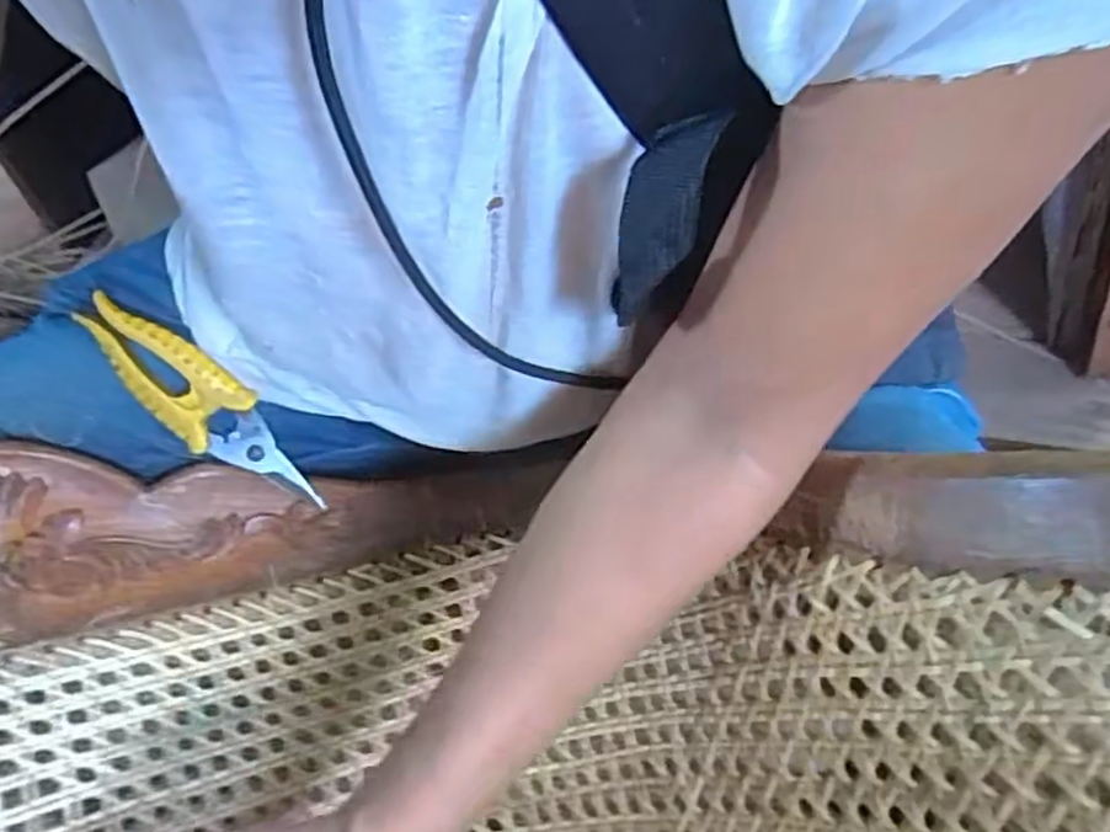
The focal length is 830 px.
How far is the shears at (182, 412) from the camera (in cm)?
47.5
